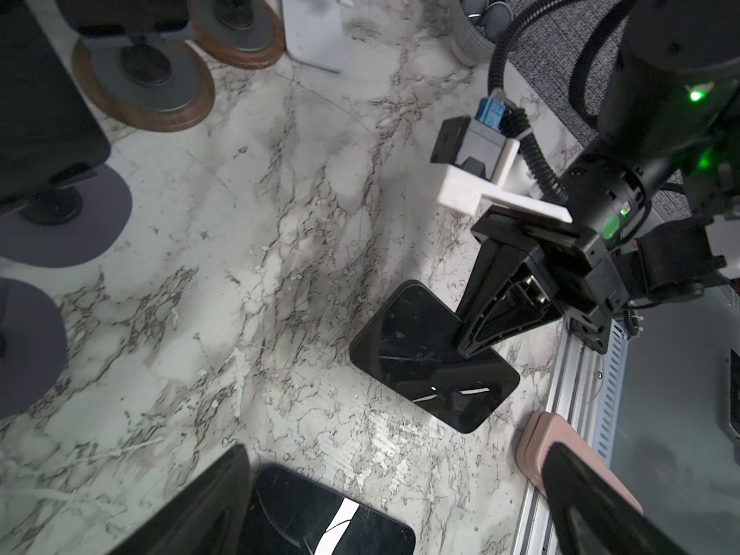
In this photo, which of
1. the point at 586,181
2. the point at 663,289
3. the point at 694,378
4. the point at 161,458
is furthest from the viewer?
the point at 694,378

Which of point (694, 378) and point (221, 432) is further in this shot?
point (694, 378)

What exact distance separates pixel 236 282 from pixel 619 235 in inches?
11.36

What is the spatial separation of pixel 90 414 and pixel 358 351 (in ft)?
0.57

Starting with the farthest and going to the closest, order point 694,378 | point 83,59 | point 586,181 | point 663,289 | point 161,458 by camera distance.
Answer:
1. point 694,378
2. point 663,289
3. point 83,59
4. point 161,458
5. point 586,181

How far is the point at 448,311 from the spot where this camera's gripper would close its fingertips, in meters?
0.14

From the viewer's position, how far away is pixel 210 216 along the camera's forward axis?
0.27m

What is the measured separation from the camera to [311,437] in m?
0.26

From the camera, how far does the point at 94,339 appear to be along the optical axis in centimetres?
22.3

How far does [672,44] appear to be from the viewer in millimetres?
138

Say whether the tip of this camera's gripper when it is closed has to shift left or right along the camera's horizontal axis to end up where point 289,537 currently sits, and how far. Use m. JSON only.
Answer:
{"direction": "left", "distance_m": 0.065}

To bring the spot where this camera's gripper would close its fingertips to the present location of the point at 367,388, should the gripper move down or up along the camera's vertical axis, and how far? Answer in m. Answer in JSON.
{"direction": "down", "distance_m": 0.042}

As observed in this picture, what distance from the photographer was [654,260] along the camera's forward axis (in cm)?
35.8

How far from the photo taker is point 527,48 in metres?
0.56

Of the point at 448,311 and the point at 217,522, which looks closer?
the point at 217,522

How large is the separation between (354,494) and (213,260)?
214 mm

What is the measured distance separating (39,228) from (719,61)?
393 millimetres

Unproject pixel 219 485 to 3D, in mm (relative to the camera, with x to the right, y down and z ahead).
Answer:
(-37, 49, 80)

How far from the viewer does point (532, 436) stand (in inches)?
12.61

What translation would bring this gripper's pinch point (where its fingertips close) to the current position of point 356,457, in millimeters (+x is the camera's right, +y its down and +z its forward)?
(-18, 91, 172)

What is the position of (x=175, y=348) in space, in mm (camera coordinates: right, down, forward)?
(-141, 49, 238)

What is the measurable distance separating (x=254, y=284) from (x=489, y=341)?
0.20 metres

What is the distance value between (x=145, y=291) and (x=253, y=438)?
0.422ft

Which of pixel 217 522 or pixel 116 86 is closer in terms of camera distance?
pixel 217 522

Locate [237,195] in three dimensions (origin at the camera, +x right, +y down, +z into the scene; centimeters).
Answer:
(-11.4, -6.7, 28.5)

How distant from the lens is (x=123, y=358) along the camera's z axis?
0.23 meters

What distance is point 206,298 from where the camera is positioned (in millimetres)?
254
